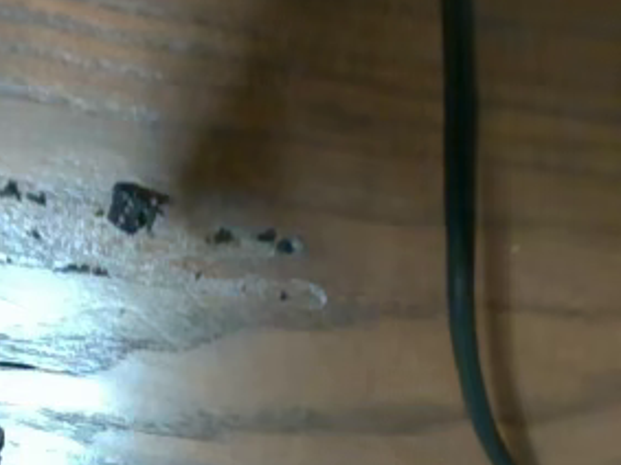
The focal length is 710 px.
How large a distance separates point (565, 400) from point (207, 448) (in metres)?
0.078

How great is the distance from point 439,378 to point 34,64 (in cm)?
10.4

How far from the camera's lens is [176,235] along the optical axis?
14.2cm

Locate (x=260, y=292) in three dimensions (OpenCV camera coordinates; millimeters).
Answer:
(-10, 12, 146)

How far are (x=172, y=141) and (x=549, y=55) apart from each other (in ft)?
0.245

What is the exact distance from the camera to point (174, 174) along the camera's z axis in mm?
139

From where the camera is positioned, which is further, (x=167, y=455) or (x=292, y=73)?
(x=167, y=455)

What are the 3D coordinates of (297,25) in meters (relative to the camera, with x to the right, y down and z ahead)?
(-0.002, -0.039, 0.132)

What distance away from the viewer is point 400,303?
149 mm

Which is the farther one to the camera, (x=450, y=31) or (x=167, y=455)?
(x=167, y=455)

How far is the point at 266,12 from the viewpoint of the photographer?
0.131 meters

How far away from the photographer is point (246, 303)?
0.147m

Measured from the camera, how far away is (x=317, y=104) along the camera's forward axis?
0.447 ft

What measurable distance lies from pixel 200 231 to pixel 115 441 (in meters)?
0.051

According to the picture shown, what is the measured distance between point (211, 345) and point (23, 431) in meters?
0.045

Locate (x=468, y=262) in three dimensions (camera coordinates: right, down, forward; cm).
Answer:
(3.2, 0.6, 14.6)

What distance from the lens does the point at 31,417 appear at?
152 millimetres

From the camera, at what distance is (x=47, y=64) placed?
0.132m

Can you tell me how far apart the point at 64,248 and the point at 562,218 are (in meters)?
0.101

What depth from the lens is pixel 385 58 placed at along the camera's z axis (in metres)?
0.135
